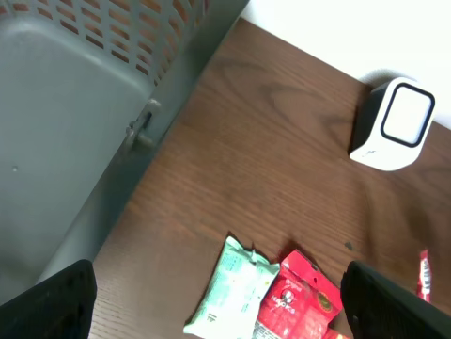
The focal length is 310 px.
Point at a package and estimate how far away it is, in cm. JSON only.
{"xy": [224, 320], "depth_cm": 38.0}
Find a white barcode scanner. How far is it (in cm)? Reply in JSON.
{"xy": [395, 118], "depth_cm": 44.4}
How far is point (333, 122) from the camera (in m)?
0.504
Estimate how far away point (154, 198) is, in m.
0.415
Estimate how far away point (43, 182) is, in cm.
36.6
